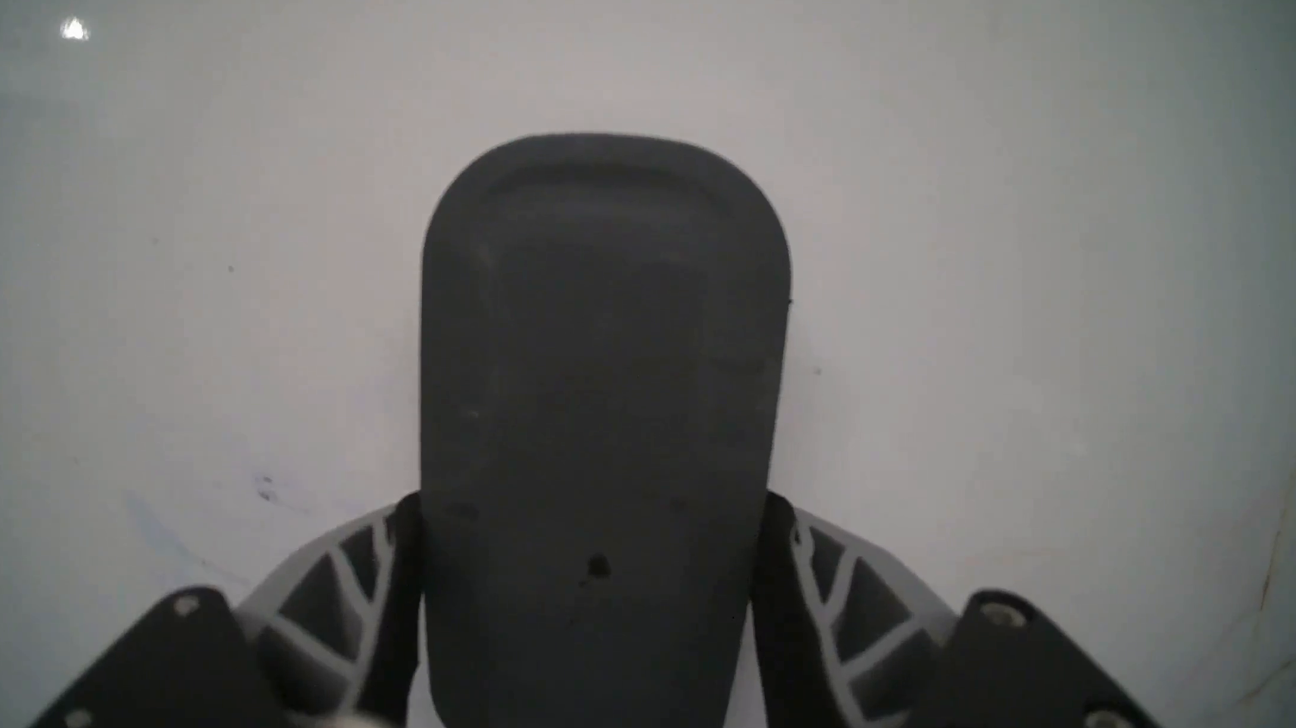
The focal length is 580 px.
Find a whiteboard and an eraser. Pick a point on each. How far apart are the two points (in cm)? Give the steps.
Whiteboard: at (996, 178), depth ≈ 9.9 cm
Eraser: at (605, 449), depth ≈ 9.1 cm
Difference in the image plane ≈ 8.7 cm
Depth difference = 9.9 − 9.1 = 0.8 cm
Total distance = √(difference in the image plane² + depth difference²) = √(8.7² + 0.8²) = 8.7 cm
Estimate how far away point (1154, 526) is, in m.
0.108
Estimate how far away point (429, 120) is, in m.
0.108
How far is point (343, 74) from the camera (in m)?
0.108
